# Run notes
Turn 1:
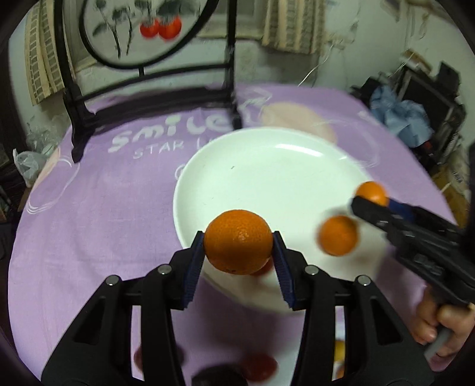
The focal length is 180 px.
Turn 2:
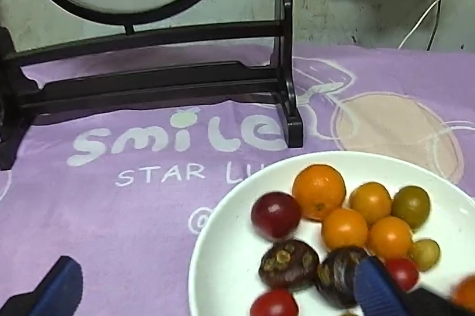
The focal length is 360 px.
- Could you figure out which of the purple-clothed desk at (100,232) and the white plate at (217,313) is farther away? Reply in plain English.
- It's the purple-clothed desk.
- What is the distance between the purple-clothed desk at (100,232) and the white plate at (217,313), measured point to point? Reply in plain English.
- About 12.9 cm.
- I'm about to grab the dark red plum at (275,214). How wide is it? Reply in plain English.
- Looks like 3.6 cm.
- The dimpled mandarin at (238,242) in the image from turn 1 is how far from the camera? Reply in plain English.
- Around 10.1 cm.
